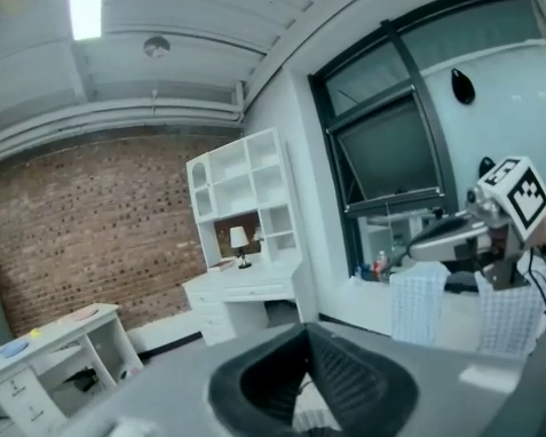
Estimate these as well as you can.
Taking depth into account, the spot at <442, 319> and the spot at <210, 183> are 207 cm apart.
For the spot at <378, 209> versus the spot at <210, 183>, the deeper object is the spot at <210, 183>.
In this photo, of the spot at <442, 319> and the spot at <188, 196>, the more distant one is the spot at <188, 196>.
Looking at the spot at <343, 104> and the spot at <416, 281>, what sits nearer the lens is the spot at <416, 281>.
The distance from the camera to the spot at <187, 121> is 186 cm.
